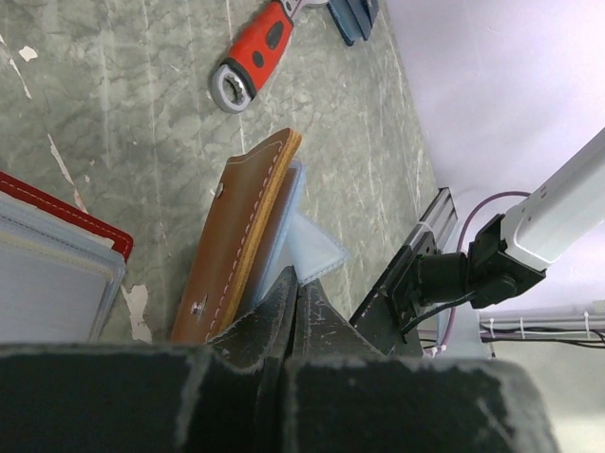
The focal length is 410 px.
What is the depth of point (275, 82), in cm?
35.1
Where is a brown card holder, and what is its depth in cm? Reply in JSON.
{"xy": [254, 173], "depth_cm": 16.0}
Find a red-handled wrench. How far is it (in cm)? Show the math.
Pixel: (245, 68)
Edge pixels: (244, 29), (280, 57)
Span in pixels = sqrt((280 - 244)**2 + (57 - 29)**2) = 46 px
Physical span ~ 3.6 cm
Depth = focal length * physical span / span in pixels = 410 * 3.6 / 46 = 32.1 cm
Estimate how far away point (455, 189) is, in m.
0.781
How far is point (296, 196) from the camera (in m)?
0.145
